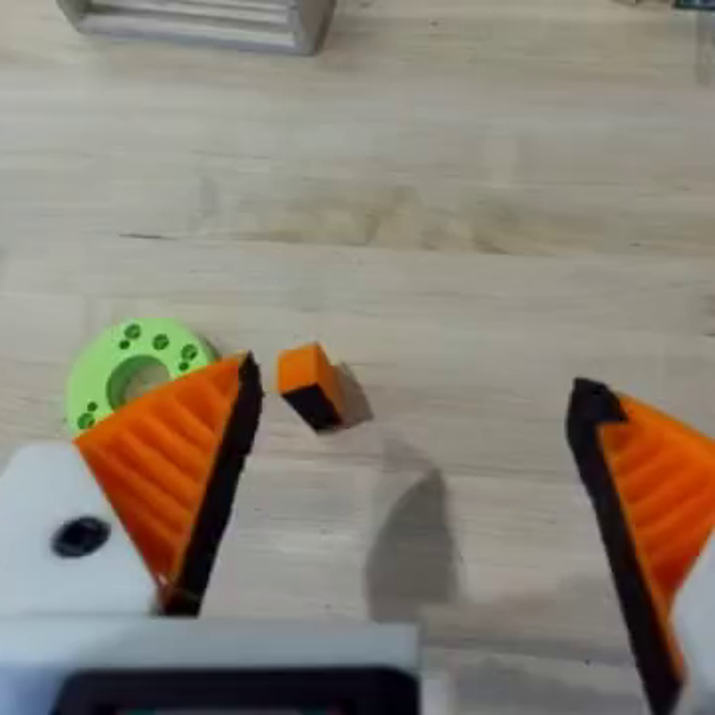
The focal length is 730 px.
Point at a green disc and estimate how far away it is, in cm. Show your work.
Pixel: (147, 346)
Endpoints: (66, 395), (189, 331)
Span in pixels = √((189 - 66)² + (395 - 331)²) = 139 px
Real span ≈ 8.0 cm
Depth = focal length · real span / span in pixels = 730 · 8.0 / 139 = 42.0 cm
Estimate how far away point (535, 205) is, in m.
0.455
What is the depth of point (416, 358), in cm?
42.8
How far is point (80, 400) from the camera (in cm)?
41.7
